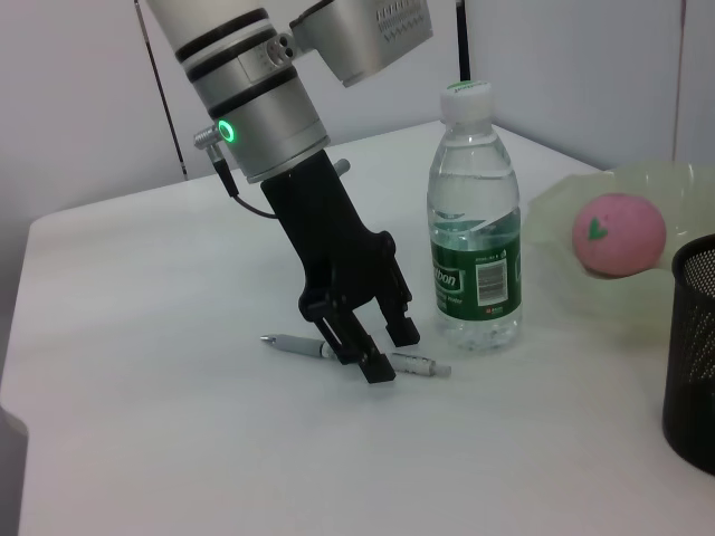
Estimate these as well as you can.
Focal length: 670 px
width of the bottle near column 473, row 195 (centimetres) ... 5.8
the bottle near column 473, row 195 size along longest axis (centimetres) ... 17.8
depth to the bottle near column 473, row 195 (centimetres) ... 41.6
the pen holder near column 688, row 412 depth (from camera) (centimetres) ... 34.8
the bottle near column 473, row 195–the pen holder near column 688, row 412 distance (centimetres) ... 16.8
